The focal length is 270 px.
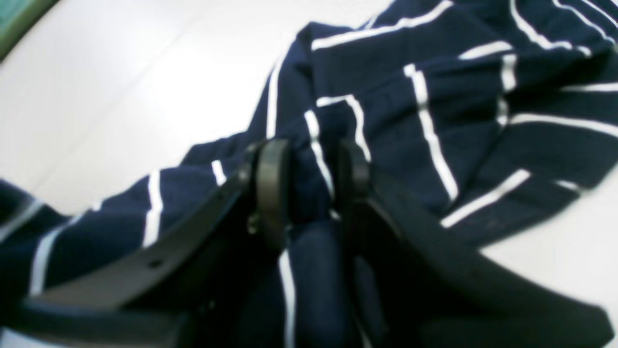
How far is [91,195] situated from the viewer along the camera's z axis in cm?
19.5

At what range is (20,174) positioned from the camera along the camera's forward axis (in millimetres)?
219

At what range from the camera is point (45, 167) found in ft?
0.708

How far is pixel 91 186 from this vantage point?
0.648 feet

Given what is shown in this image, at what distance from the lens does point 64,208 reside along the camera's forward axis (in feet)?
0.643
